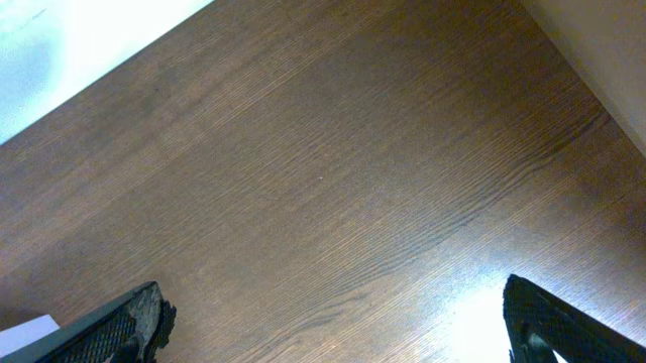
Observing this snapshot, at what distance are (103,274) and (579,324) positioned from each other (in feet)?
1.559

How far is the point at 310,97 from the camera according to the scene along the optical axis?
414 mm

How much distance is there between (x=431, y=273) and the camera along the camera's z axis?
38.8cm

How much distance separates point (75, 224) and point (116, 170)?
85mm

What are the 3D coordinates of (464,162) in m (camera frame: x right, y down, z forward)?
(0.177, -0.021, 0.399)

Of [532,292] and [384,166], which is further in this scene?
[384,166]

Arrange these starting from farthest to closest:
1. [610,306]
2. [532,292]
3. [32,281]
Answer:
1. [32,281]
2. [610,306]
3. [532,292]

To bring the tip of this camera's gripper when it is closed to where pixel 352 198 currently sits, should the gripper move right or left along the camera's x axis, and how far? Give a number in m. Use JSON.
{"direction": "right", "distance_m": 0.040}

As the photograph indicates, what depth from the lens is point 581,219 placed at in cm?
38.7

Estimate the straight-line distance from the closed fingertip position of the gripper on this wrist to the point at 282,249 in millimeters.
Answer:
311

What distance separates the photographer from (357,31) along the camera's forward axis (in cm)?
41.9

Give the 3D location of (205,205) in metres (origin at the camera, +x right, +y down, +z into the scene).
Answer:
(-0.142, 0.031, 0.407)

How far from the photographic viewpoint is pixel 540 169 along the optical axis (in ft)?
1.292

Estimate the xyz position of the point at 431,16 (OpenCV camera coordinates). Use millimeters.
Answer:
(143, -210, 417)

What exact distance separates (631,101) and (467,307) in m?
0.297

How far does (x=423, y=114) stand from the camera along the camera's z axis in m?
0.406

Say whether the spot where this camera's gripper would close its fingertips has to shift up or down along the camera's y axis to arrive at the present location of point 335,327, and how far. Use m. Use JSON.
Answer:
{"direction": "down", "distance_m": 0.140}

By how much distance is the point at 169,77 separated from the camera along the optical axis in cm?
42.3

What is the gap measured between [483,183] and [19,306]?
59.2 cm

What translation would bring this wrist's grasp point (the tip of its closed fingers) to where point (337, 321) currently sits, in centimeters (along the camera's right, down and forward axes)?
(2.1, 13.3, 29.3)

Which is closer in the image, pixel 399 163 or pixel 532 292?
pixel 532 292

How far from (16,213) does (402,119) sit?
0.504 m

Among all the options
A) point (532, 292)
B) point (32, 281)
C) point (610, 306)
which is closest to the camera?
point (532, 292)

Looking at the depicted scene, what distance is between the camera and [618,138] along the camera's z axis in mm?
393

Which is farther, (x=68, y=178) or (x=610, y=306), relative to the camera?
(x=68, y=178)

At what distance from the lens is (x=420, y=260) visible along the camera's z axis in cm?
39.1

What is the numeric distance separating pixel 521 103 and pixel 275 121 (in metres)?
0.307
